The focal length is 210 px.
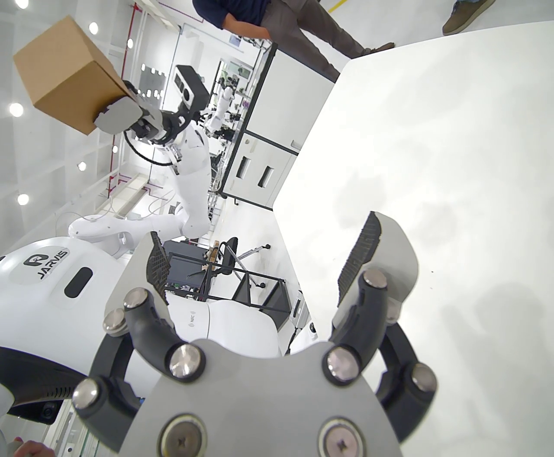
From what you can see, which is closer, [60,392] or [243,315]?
[60,392]

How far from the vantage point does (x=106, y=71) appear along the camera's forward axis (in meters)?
0.214

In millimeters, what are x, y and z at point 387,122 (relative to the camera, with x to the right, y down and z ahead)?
(252, -212, 429)

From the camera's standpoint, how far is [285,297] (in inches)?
69.24

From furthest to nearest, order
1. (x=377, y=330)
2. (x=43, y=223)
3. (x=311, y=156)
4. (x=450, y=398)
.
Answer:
(x=43, y=223) → (x=311, y=156) → (x=450, y=398) → (x=377, y=330)

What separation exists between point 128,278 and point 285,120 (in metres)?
1.039

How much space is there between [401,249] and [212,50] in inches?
282.67

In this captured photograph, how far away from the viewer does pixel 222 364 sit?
0.059 metres

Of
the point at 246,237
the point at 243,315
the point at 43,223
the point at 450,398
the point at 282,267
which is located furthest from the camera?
the point at 43,223

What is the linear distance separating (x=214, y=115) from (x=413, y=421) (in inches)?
84.49

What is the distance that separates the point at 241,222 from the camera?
390.4 centimetres

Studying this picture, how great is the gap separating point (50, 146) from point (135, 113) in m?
5.688

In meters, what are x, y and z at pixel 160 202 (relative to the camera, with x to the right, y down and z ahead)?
(-3.003, -0.521, 5.722)

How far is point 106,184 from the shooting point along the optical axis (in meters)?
5.423

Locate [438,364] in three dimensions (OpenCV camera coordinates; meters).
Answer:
(0.200, 0.169, 0.227)

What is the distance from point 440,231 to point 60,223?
20.390 feet

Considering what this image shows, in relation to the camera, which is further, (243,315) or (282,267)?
(282,267)

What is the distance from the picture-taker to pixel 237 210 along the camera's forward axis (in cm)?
452.3

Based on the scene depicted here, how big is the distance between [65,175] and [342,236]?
6.010m

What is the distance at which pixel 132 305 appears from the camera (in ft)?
0.242

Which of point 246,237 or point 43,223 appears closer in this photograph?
point 246,237

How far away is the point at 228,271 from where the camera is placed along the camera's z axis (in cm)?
224.6

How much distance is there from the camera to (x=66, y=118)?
22.8 centimetres
